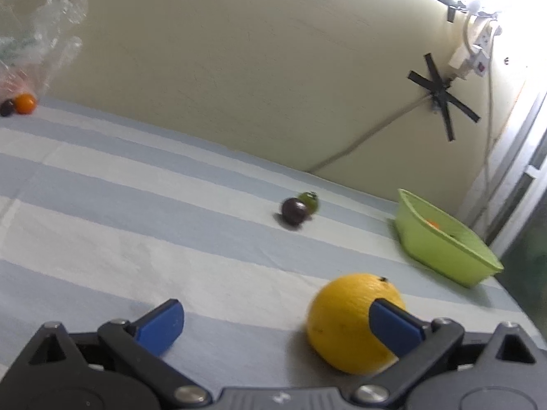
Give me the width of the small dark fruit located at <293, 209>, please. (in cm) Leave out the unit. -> 2.8
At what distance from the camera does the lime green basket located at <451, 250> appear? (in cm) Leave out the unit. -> 35.2
